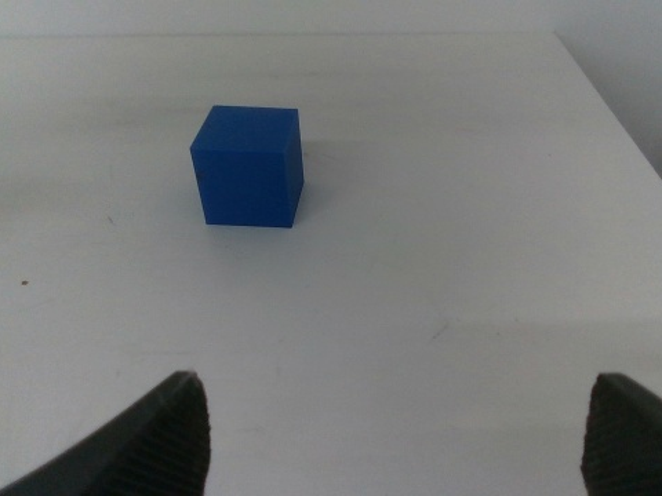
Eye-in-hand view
[request] Need to know the nearer one: point (112, 66) or point (470, 449).
A. point (112, 66)
B. point (470, 449)
[reply] B. point (470, 449)
[request] Check whether the distance from the camera to point (379, 299) exceeds 20 cm.
A. No
B. Yes
[reply] B. Yes
[request] What's nearer the camera in this picture, point (389, 306) or point (426, 128)?
A. point (389, 306)
B. point (426, 128)
[reply] A. point (389, 306)
[request] From the viewpoint of this shot, is point (499, 104) under 70 cm away?
A. No
B. Yes
[reply] B. Yes
[request] Point (450, 186) — depth?
A. 22 cm
B. 13 cm
C. 40 cm
[reply] C. 40 cm
[request] Tell me the distance between point (499, 104) and point (379, 299).
A. 24 cm
B. 14 cm
C. 8 cm
D. 44 cm
[reply] A. 24 cm
